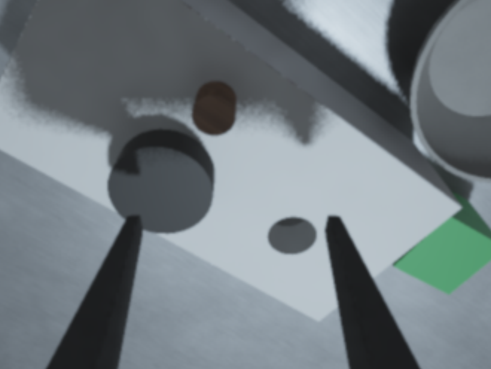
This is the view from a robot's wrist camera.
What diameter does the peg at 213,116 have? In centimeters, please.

around 1.7 centimetres

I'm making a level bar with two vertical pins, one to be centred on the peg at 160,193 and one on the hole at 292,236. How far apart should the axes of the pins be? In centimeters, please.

around 7.0 centimetres

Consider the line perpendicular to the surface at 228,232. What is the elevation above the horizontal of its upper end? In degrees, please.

around 90 deg

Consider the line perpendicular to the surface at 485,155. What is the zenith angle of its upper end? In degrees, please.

around 62 deg

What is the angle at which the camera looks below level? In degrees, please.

around 56 deg

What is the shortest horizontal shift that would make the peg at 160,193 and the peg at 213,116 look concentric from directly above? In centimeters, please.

around 4.3 centimetres

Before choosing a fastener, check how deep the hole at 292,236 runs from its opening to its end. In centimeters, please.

around 2.2 centimetres

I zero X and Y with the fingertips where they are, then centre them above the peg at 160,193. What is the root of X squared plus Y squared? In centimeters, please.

around 3.2 centimetres

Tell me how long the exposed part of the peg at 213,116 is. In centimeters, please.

around 1.6 centimetres

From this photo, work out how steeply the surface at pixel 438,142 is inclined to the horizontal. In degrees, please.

around 65 deg

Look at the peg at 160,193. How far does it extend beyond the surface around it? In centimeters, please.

around 1.6 centimetres

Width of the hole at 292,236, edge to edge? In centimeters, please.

around 2.5 centimetres

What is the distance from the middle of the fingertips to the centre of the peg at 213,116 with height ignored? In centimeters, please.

around 3.3 centimetres

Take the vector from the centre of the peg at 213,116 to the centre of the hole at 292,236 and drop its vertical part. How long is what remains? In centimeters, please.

around 8.1 centimetres

